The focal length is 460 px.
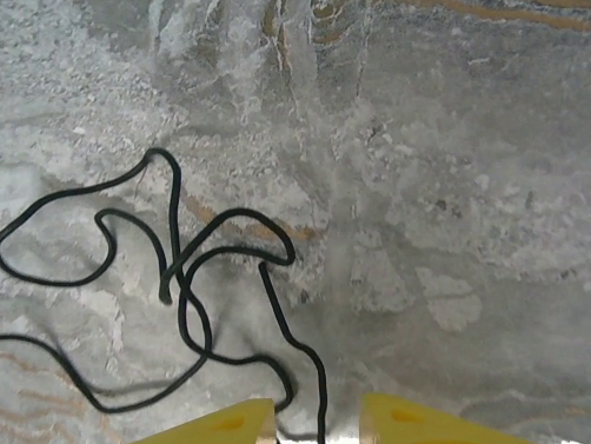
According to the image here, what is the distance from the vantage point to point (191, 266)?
0.119m

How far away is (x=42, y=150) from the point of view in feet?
0.424

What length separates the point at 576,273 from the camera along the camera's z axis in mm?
96

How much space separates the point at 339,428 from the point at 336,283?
0.119 ft

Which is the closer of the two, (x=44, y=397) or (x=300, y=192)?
(x=300, y=192)

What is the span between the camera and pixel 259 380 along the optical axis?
0.379 ft

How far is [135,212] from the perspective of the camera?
122 mm

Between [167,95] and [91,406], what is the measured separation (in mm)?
88

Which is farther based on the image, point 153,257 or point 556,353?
point 153,257

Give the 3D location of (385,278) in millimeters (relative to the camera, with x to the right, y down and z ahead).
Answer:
(21, 13, 107)

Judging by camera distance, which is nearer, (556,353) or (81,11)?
(556,353)

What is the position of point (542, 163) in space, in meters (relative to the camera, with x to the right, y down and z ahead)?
(0.053, -0.013, 0.097)

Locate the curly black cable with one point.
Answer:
(179, 269)

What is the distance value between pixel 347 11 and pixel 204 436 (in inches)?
3.67

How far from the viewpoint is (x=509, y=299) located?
3.93 inches

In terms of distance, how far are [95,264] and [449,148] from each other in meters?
0.096

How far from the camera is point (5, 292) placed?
13.4 cm

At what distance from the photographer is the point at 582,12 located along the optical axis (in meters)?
0.094
